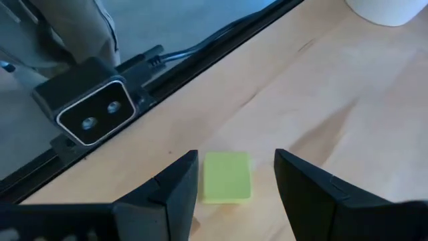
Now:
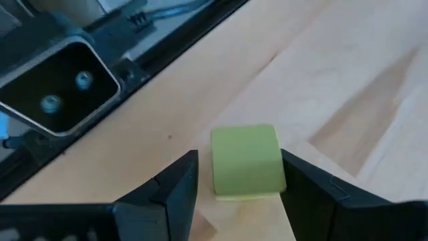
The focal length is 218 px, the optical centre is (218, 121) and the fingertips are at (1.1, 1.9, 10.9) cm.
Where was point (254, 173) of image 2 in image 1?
[232, 185]
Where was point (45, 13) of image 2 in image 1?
[91, 60]
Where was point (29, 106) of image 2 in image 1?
[75, 125]
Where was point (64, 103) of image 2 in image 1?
[96, 122]
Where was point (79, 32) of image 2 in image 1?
[117, 75]
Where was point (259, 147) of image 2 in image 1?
[236, 168]
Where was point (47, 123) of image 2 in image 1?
[82, 137]
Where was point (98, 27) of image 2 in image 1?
[126, 69]
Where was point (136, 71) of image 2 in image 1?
[146, 96]
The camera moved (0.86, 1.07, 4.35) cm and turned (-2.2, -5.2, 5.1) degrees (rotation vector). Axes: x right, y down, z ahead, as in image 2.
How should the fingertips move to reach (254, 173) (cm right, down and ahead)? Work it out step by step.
Same point in image 1: (232, 185)
Lens distortion: small
Corrected for the turn = (232, 185) rotated by (2.2, 5.2, -5.1) degrees = (257, 174)
Shift in x = 257 - 254 = 3 px, too small to triangulate
Estimated depth ≈ 9.2 cm
Right of the camera = (x - centre x) · depth / focal length = (254 - 218) · 9.2 / 218 = 1.5 cm
Down from the camera = (y - centre y) · depth / focal length = (173 - 121) · 9.2 / 218 = 2.2 cm
Offset = (right, down, depth) - fingertips = (1.5, 2.2, 9.2) - (1.1, 1.9, 10.9) = (0.4, 0.3, -1.7) cm
If I closed now, would that point be between the fingertips? yes
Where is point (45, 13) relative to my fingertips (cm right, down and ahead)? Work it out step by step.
Same point in image 1: (91, 60)
Lens distortion: small
Corrected for the turn = (91, 60) rotated by (2.2, 5.2, -5.1) degrees = (110, 64)
Shift in x = 110 - 45 = 65 px
Pixels from centre = 110 - 218 = -108 px
Depth = (focal length · move right - pixels from centre · move ahead) / shift = (218 · 0.86 - (-108) · 4.35) / 65 = (187.48 - (-469.8)) / 65 = 657.28 / 65 = 10.1 cm
Right of the camera = (x - centre x) · depth / focal length = (45 - 218) · 10.1 / 218 = -8.0 cm
Down from the camera = (y - centre y) · depth / focal length = (13 - 121) · 10.1 / 218 = -5.0 cm
Offset = (right, down, depth) - fingertips = (-8.0, -5.0, 10.1) - (1.1, 1.9, 10.9) = (-9.1, -6.9, -0.8) cm
If I closed now, would that point be between the fingertips? no
